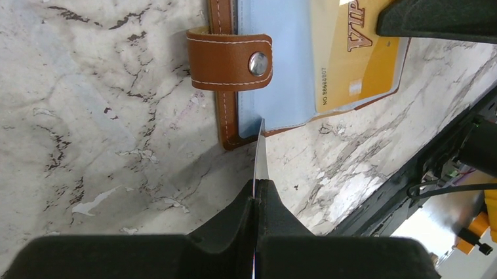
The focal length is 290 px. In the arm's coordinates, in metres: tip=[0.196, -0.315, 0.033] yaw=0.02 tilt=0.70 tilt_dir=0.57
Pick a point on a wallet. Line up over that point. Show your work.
Wallet: at (291, 57)
Spot straight below the gripper: (235, 165)
Error right in the image ~ 0.032 m
Error up in the image ~ 0.058 m
Image right, in the arm's axes = (cos(yaw), sin(yaw)) = (cos(0.02), sin(0.02)) = (1.000, 0.020)
Image up, in the arm's axes = (-sin(yaw), cos(yaw)) = (-0.020, 1.000)
Move = error right * image right + error up * image up = 0.032 * (1.000, 0.020) + 0.058 * (-0.020, 1.000) = (0.031, 0.059) m
Goal = tip + move = (0.196, -0.315) + (0.031, 0.059) = (0.227, -0.256) m
Distance to move = sqrt(0.031**2 + 0.059**2) = 0.067 m
Lined up before moving (within 0.02 m)? 0.067 >= 0.02, so no
